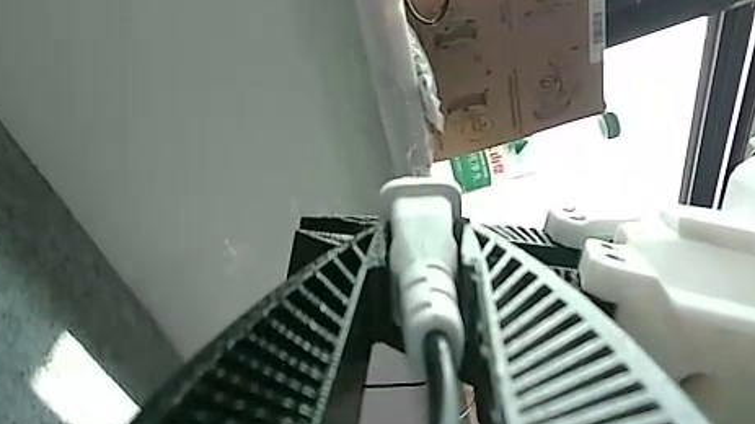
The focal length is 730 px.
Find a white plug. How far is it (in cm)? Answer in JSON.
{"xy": [415, 266], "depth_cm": 12.6}
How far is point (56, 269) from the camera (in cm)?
44.7
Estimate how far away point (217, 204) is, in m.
0.598
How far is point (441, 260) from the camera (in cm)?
12.8
